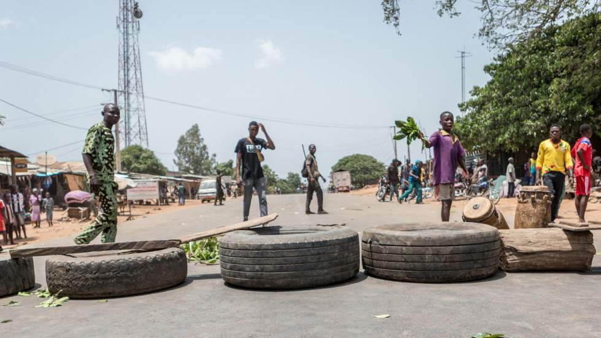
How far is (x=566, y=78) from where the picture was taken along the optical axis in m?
17.6

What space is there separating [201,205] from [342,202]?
9.12 m

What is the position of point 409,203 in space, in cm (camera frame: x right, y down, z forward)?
(455, 143, 1872)

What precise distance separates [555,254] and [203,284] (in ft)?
11.9

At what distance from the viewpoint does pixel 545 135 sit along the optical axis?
66.1 feet

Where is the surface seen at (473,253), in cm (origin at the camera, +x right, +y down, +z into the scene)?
(165, 80, 429)

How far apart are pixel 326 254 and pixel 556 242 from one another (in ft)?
7.89

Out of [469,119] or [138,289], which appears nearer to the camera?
[138,289]

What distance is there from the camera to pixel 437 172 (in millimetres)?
6422

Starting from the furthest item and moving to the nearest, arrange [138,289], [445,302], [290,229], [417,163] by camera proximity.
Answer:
[417,163]
[290,229]
[138,289]
[445,302]

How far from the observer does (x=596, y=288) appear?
3.96 meters

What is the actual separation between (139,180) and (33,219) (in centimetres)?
909

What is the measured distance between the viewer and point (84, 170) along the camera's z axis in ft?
125

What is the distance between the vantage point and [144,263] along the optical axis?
422 cm

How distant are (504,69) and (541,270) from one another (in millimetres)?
20247

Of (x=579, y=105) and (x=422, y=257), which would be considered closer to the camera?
(x=422, y=257)

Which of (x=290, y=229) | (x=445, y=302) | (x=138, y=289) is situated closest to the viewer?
(x=445, y=302)

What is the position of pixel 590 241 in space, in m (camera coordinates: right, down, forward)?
(2.96, 0.74, 4.57)

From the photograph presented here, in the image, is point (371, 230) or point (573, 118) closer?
point (371, 230)

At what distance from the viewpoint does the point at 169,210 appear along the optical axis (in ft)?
80.0

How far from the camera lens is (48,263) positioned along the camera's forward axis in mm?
4277

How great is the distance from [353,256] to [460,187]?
21181mm

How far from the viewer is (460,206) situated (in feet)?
57.2
